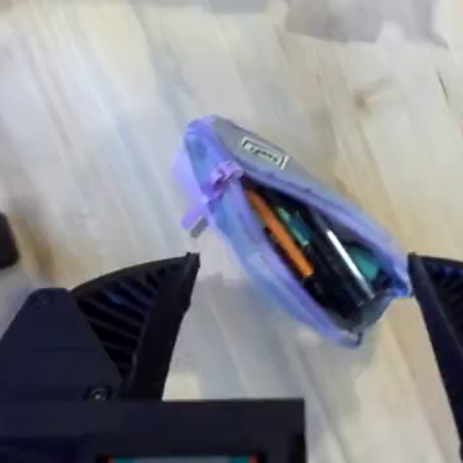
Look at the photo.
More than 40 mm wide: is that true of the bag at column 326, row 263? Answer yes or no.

yes

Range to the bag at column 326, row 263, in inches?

about 15.3 in

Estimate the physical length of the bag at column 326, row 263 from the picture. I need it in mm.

about 210 mm

